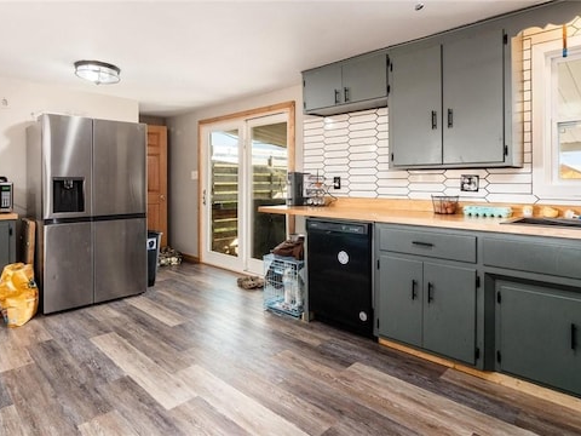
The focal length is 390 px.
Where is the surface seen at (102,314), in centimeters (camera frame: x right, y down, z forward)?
(-168, 86, 359)

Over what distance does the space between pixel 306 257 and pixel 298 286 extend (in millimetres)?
312

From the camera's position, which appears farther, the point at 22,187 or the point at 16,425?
the point at 22,187

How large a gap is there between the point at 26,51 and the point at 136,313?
7.65 feet

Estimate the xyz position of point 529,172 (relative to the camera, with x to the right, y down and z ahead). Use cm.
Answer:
(161, -31, 254)

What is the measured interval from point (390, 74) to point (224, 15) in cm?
129

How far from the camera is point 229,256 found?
17.3 ft

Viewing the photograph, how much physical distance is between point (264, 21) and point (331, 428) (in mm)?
2454

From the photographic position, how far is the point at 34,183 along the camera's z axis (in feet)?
12.4

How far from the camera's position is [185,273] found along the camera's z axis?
511cm

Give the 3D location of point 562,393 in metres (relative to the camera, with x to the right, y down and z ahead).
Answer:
(1.44, 0.93, 1.99)

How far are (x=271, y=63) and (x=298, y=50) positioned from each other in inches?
16.7

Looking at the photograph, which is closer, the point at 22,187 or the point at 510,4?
the point at 510,4

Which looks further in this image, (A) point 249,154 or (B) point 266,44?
(A) point 249,154

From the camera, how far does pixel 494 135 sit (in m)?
2.45

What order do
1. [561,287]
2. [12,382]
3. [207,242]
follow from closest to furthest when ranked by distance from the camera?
[561,287], [12,382], [207,242]

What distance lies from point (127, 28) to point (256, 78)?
1420 mm

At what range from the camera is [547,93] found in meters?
2.47

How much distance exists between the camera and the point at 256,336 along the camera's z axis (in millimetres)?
2997

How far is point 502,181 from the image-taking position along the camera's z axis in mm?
2661

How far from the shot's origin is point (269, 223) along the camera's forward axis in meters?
4.80

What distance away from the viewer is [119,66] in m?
3.60

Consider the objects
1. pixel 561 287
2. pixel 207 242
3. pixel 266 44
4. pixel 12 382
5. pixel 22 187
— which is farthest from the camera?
pixel 207 242
